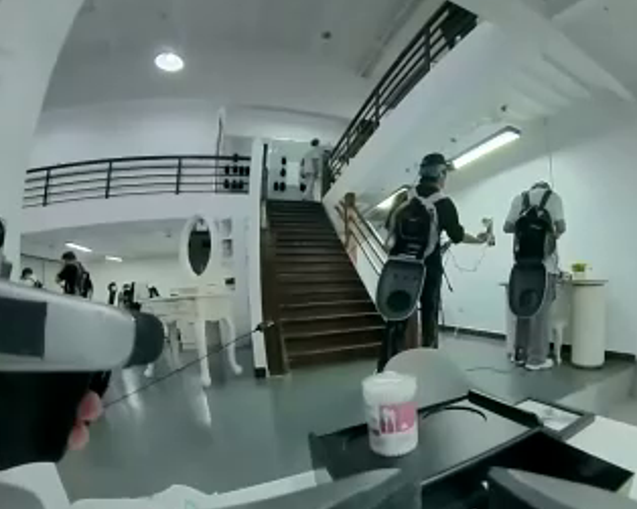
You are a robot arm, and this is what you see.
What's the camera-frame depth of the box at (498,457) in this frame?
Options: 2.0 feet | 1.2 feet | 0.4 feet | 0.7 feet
0.7 feet
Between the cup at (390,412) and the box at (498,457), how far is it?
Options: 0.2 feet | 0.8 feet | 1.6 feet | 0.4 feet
0.4 feet
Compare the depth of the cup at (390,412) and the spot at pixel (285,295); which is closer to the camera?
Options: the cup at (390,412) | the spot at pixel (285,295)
the cup at (390,412)
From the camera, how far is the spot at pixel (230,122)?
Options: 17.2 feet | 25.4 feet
25.4 feet
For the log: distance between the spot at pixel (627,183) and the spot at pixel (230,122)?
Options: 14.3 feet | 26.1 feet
26.1 feet
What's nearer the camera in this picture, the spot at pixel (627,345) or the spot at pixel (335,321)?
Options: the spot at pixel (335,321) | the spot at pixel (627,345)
the spot at pixel (627,345)
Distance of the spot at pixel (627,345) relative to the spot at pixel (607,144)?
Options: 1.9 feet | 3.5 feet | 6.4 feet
6.4 feet
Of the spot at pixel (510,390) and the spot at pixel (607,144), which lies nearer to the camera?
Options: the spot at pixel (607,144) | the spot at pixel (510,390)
the spot at pixel (510,390)
